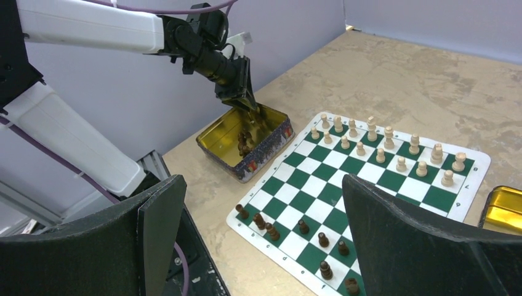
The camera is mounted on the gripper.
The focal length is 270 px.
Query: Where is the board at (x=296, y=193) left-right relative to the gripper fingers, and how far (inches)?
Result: 2.3 in right
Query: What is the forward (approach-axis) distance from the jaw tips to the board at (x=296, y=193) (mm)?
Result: ~170 mm
